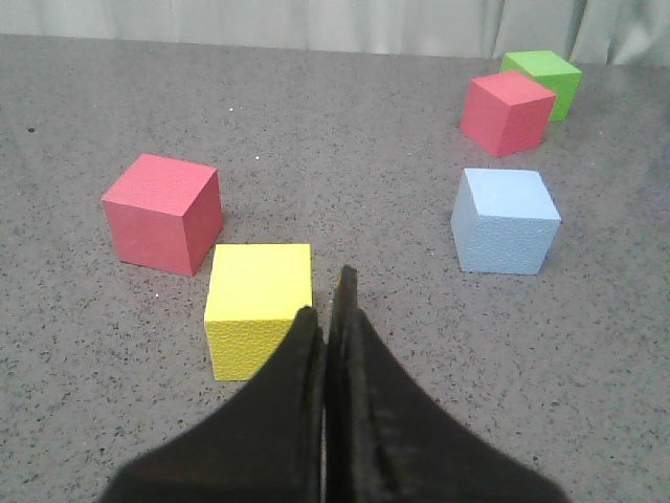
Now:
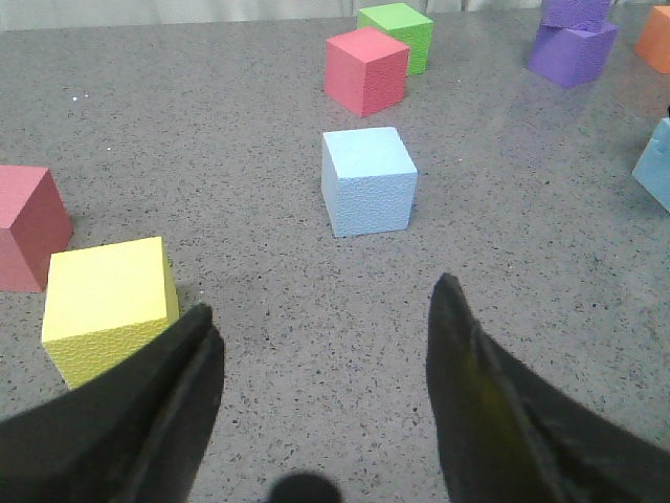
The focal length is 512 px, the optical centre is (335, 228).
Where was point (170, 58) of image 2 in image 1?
[316, 81]
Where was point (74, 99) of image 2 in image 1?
[231, 109]
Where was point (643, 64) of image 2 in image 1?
out of view
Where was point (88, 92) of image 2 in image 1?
[243, 105]
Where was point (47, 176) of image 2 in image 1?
[214, 176]
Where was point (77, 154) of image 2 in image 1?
[230, 159]
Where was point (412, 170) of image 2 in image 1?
[555, 217]
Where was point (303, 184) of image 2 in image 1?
[432, 215]
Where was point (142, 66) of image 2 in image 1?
[291, 86]
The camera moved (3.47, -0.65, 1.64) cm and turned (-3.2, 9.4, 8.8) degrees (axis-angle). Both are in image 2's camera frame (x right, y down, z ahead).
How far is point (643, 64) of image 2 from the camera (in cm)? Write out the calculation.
Match in image 1: out of view, so can't triangulate
Depth ≈ 64.5 cm
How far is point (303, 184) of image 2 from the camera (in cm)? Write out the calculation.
Match in image 1: (432, 215)
Lens distortion: small
Without the rotation = (432, 215) rotated by (3.2, -9.4, -8.8) degrees = (342, 179)
Parallax in x = 342 - 303 = 39 px
Pixels from centre = 342 - 335 = 7 px
Depth = (focal length · move right - pixels from centre · move ahead) / parallax = (512 · 3.47 - 7 · 1.64) / 39 = (1776.64 - 11.48) / 39 = 1765.16 / 39 = 45.3 cm
